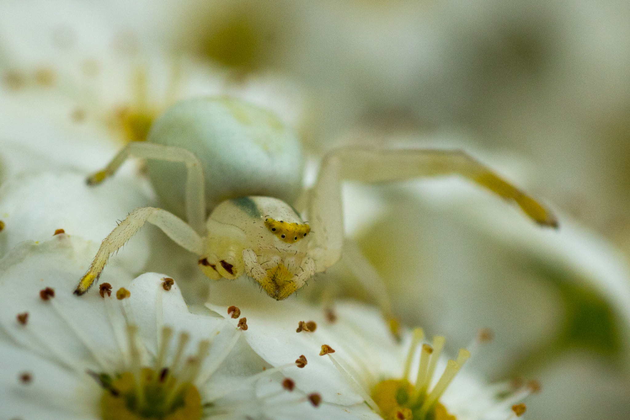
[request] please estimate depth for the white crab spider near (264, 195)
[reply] Around 0.034 meters
